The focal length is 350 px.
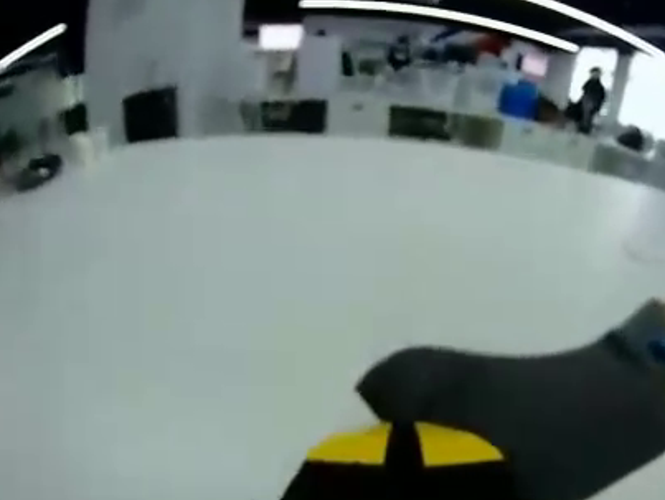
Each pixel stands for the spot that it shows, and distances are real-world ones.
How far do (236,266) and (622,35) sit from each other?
6.480 meters

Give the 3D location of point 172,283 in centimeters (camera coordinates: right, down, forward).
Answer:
(-17.7, 3.2, 35.5)

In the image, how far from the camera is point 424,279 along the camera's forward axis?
1.192 feet

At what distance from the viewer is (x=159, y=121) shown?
2038 millimetres

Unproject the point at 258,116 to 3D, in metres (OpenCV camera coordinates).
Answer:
(-0.849, -1.444, 3.585)

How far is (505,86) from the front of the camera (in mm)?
2112

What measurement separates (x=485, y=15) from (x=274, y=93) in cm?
520.0

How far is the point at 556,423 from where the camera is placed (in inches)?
7.66

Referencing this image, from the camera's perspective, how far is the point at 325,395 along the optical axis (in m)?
0.237

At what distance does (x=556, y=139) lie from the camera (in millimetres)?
2015

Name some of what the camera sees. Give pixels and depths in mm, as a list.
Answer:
- table (188, 304): 325 mm

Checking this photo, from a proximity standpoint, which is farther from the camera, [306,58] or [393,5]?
[393,5]

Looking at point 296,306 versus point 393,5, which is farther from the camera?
point 393,5

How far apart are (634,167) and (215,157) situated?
275.0 cm

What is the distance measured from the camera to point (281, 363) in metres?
0.264

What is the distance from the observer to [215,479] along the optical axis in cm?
17.7

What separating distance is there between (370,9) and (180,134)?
201.54 inches

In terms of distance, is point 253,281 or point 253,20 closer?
point 253,281
